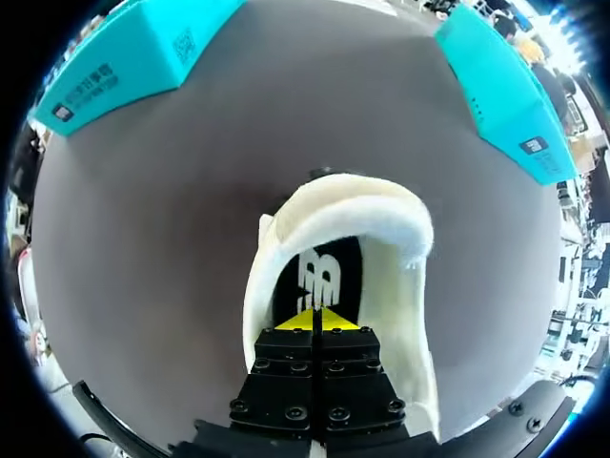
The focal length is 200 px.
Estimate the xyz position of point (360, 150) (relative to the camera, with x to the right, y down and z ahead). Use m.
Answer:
(0.040, -0.079, 0.173)

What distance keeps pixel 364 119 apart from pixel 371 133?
1.7 cm

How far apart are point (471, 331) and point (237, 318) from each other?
291mm

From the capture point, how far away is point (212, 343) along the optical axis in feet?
0.48

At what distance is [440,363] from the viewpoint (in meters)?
0.18

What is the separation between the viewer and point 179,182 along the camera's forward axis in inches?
5.79

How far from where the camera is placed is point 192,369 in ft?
0.47

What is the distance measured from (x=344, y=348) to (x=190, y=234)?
0.15 m

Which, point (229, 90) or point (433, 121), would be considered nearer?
point (229, 90)

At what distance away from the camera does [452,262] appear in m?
0.19

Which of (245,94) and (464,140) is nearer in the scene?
(245,94)

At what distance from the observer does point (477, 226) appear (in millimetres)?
196

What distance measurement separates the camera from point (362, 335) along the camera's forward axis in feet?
0.27

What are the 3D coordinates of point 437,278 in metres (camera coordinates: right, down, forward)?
(0.126, 0.046, 0.183)

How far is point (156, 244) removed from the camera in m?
0.14

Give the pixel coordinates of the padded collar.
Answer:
[367,205]

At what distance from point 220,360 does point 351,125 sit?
0.26 meters

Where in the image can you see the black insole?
(320,271)

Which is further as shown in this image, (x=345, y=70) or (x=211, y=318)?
(x=345, y=70)
